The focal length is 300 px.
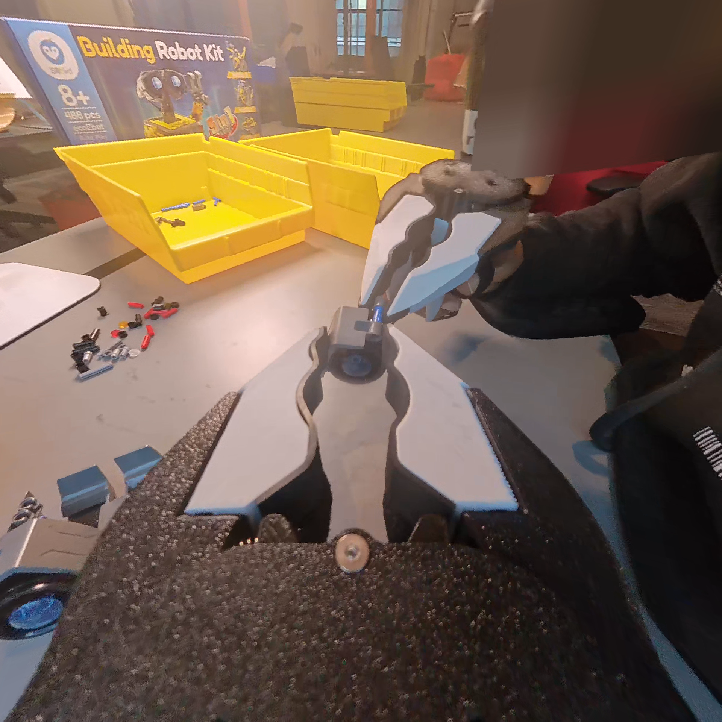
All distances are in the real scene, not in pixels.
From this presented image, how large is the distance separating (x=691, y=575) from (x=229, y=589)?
224 millimetres

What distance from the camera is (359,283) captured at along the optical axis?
0.385m

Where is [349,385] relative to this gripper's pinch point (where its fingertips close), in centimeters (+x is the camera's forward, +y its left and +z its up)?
(10.9, 1.0, -3.6)

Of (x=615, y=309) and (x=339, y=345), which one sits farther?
(x=615, y=309)

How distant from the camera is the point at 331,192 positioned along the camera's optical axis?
1.397 feet

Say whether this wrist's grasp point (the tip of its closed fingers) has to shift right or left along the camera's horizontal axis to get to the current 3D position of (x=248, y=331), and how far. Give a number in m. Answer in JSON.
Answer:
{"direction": "left", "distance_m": 0.115}

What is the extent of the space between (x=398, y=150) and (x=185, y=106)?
364mm

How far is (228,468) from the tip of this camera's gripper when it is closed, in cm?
9.6

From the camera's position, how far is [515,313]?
0.315 meters

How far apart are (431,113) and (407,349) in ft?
4.754

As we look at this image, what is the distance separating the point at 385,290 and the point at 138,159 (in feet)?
1.828

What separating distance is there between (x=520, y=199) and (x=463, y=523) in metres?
0.210

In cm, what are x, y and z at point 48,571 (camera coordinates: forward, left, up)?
(12.8, 13.2, -8.9)

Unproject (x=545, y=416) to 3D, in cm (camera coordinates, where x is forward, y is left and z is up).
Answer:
(24.3, -14.8, -4.5)

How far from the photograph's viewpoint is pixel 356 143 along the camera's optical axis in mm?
580

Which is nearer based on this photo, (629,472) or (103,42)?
(629,472)

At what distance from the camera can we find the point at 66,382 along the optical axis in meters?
0.254

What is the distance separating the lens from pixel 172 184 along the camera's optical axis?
0.523m

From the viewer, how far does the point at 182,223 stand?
47.8 cm

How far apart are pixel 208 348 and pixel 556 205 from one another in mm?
1009

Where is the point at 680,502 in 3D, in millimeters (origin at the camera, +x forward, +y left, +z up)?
(172, -182, -80)

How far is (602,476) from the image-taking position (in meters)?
0.209

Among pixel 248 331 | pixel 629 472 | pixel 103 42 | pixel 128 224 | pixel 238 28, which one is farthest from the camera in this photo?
pixel 238 28

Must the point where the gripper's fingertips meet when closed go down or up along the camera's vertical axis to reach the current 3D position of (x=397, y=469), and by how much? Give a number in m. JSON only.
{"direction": "down", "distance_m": 0.040}

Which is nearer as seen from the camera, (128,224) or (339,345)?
(339,345)

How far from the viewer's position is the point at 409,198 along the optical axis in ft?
0.664

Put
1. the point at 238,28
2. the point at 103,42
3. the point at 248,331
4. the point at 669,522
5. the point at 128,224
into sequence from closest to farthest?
the point at 669,522, the point at 248,331, the point at 128,224, the point at 103,42, the point at 238,28
